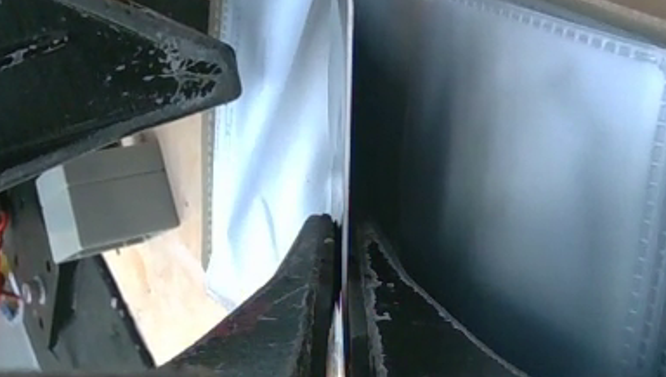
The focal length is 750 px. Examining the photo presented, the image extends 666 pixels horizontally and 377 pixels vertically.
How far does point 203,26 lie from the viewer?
18.6 cm

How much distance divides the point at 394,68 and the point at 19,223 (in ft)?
0.95

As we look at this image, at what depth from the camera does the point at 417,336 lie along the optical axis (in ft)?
0.29

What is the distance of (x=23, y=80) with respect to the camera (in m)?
0.15

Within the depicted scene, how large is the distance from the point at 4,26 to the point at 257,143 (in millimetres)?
59

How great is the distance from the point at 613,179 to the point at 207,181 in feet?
0.42

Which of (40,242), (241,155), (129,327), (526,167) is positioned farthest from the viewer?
(40,242)

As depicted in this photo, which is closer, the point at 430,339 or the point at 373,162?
the point at 430,339

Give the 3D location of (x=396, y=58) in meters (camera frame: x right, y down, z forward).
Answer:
(0.011, -0.023, 0.128)

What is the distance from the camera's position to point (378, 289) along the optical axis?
0.338 feet

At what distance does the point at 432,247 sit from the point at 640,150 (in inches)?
1.75

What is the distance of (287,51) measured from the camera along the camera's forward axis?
15.8cm

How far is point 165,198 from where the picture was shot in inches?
9.58

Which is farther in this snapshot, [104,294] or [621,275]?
[104,294]

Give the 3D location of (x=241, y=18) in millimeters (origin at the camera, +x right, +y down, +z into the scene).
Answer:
(-21, -39, 169)

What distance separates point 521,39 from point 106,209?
164mm

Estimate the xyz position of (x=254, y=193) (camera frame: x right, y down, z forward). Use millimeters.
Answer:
(-19, 1, 183)

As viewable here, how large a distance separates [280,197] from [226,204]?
27 millimetres

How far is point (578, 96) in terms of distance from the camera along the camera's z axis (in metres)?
0.10

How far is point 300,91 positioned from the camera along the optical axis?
15.7 centimetres

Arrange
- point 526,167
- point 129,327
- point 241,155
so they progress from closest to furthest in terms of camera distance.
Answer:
point 526,167
point 241,155
point 129,327

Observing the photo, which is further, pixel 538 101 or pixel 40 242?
pixel 40 242

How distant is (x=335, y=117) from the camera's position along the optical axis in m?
0.14
